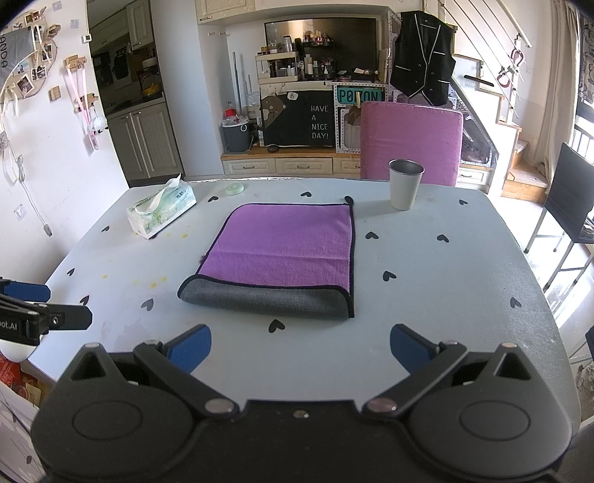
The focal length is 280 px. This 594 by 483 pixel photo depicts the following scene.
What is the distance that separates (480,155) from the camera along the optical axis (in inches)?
72.98

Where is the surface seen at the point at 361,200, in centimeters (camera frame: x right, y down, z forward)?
(14.4, -14.0, 65.6)

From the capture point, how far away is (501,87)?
1408 millimetres

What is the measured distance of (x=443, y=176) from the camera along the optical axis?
1.804 m

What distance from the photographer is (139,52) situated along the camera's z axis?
1.669 metres

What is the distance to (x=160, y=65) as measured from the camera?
1671 millimetres

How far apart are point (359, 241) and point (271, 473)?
52.6cm

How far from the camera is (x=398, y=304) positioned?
0.423 meters

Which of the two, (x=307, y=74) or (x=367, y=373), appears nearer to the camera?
(x=367, y=373)

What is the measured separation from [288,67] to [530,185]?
2.376 meters

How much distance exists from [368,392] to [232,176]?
2.347m

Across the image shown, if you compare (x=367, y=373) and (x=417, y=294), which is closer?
(x=367, y=373)

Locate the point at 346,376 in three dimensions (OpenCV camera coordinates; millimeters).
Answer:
(59, 158, 344)

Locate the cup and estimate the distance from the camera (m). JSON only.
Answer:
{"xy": [405, 184], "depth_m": 0.562}

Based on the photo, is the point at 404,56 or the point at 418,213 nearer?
the point at 418,213

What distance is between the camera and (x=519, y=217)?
5.867ft

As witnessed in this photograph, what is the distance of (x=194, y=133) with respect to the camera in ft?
6.951

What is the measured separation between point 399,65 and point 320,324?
6.242 feet
